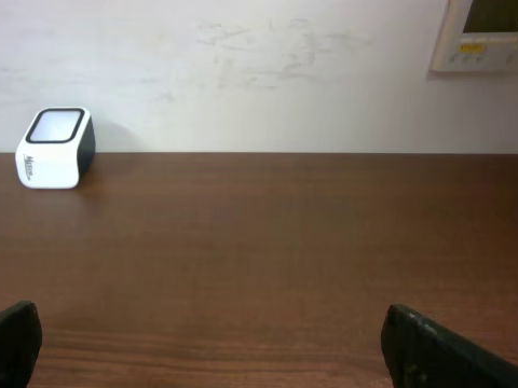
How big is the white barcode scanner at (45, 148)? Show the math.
True size ≈ 11.2 cm
Endpoints: (17, 148), (94, 148)
Apparent size = 94 - 17 = 77 px
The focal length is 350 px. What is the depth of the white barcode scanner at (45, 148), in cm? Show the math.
Depth = focal length × true size / apparent size = 350 × 11.2 / 77 = 50.9 cm
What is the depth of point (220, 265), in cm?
36.6
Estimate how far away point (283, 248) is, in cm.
39.0
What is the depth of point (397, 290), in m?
0.333
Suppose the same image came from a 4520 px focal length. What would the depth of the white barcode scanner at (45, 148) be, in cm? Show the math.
Depth = focal length × true size / apparent size = 4520 × 11.2 / 77 = 657.5 cm
